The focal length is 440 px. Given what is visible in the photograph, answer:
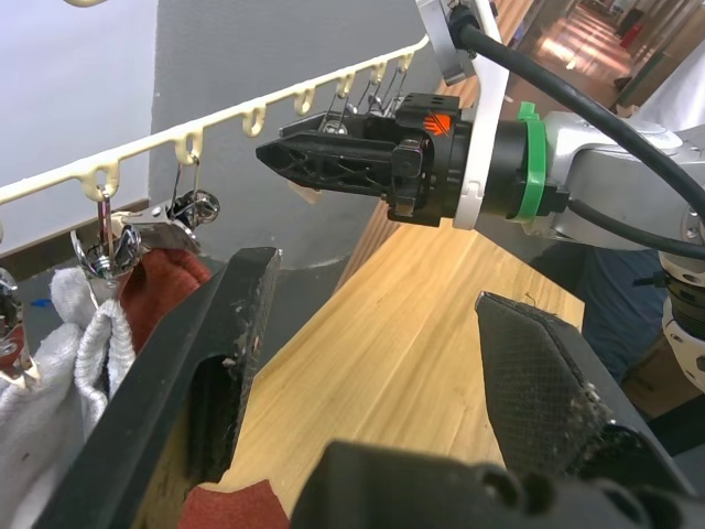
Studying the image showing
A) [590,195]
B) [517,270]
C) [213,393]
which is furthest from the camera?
[517,270]

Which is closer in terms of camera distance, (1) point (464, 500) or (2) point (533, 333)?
(1) point (464, 500)

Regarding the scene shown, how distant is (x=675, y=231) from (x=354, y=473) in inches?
8.00

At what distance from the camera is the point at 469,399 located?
1.383ft

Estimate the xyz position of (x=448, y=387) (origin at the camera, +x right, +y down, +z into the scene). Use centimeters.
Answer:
(9.0, 11.7, 42.7)

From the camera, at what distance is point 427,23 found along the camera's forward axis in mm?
165

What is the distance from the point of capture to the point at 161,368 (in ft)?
0.199

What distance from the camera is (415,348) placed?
455mm

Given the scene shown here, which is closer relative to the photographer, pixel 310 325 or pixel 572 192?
pixel 572 192

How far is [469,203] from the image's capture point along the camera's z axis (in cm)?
19.9

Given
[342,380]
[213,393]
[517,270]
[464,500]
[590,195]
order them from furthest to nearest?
[517,270] → [342,380] → [590,195] → [213,393] → [464,500]

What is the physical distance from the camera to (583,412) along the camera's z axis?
0.064m

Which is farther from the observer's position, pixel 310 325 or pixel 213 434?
pixel 310 325

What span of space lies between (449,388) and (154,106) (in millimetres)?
820

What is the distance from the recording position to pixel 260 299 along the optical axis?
2.95 inches

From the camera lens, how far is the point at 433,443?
382 mm

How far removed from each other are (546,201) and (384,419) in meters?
0.264

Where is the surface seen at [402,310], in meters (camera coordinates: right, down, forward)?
(0.052, 0.048, 0.491)

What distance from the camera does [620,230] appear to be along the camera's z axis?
188 mm

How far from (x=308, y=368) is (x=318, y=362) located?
1.2 centimetres

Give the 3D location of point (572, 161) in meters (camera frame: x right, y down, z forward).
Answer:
(0.095, -0.047, 0.192)

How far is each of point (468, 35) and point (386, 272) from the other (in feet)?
1.261

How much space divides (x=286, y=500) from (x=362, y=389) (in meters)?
0.119
